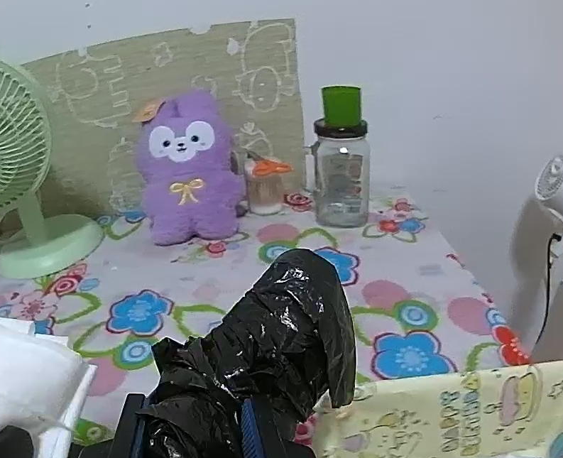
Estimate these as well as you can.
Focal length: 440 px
Is pixel (248, 8) less than 100 centimeters from the camera? yep
Is pixel (365, 45) less than 40 centimeters from the camera? nope
Is pixel (460, 148) less than 100 centimeters from the camera? yep
Is pixel (228, 82) less than 47 centimeters from the camera? nope
Is pixel (456, 294) less than 20 centimeters from the camera? nope
